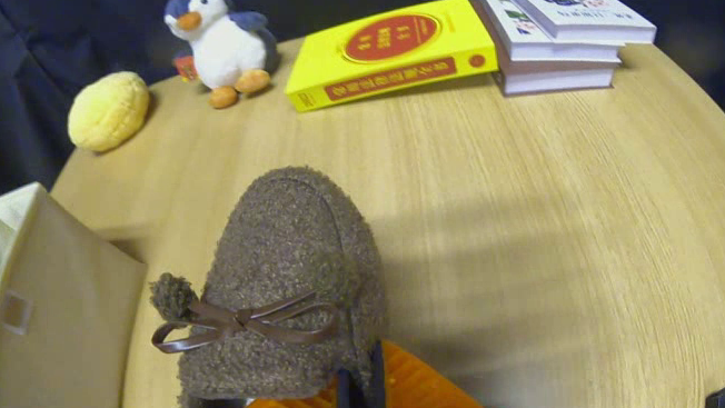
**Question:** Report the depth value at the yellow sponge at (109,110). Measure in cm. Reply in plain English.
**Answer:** The depth is 49.2 cm.

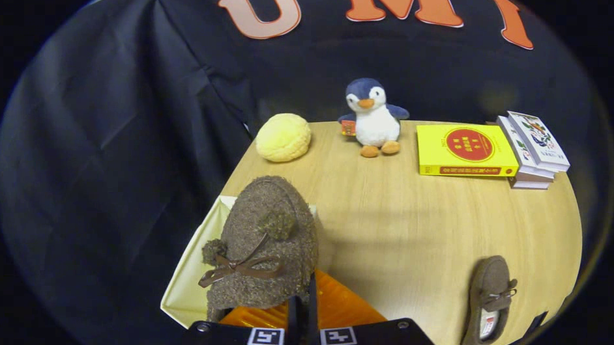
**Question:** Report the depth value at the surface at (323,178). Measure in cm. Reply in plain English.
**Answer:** The depth is 55.6 cm.

